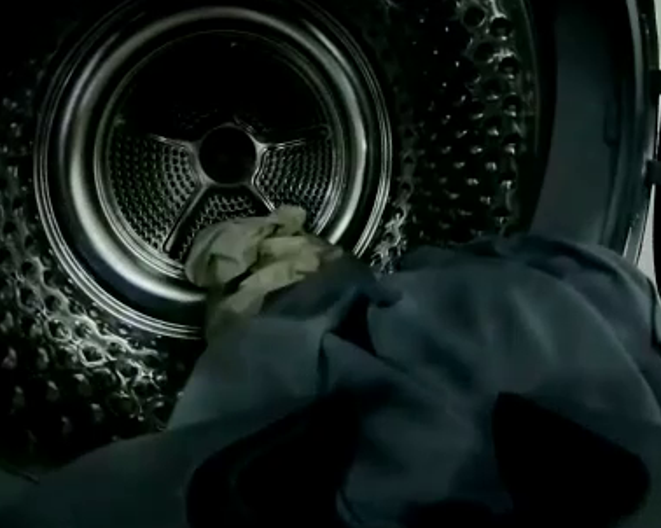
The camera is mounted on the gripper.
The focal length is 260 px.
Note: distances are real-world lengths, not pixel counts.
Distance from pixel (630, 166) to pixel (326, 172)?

~46.9 centimetres.

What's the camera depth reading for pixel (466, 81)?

~29.1 centimetres.

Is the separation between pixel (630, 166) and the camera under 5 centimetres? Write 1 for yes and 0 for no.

0

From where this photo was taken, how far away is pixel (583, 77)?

~10.7 centimetres.

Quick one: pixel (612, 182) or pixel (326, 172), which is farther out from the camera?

Pixel (326, 172).

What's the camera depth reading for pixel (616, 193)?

~10.7 centimetres.

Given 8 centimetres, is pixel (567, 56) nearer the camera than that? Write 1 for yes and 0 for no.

0

